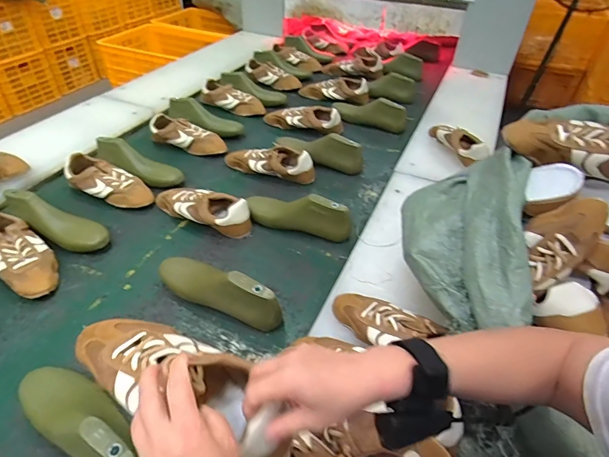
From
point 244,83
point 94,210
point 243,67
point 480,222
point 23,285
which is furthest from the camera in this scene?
point 243,67

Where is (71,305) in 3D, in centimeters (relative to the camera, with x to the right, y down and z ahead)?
(-46.0, 15.2, 77.0)

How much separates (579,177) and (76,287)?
92.4 centimetres

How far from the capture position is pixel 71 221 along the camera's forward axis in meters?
0.88

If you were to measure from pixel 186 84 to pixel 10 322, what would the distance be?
1.05m

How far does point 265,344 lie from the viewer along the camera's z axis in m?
0.72

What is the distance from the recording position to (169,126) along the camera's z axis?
3.898 feet

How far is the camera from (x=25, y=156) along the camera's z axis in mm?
1159

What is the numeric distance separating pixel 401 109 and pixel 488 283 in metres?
0.93

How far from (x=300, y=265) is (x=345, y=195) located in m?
0.27

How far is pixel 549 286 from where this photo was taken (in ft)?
1.86

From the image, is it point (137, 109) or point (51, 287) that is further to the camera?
point (137, 109)

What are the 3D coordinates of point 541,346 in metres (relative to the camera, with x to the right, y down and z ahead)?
(0.213, 0.105, 0.349)

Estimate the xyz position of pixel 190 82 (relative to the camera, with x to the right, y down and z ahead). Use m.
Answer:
(-0.438, -0.563, 1.501)

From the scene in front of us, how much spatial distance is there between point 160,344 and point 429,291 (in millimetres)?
392

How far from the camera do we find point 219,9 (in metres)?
2.47

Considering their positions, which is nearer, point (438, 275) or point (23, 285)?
point (438, 275)

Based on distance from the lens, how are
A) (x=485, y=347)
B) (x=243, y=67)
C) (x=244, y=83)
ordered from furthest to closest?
(x=243, y=67)
(x=244, y=83)
(x=485, y=347)

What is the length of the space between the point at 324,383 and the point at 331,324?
39.1cm

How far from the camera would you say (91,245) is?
0.86 m

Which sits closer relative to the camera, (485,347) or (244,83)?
(485,347)

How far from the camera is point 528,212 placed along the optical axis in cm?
59.5

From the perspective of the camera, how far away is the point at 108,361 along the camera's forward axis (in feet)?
1.34
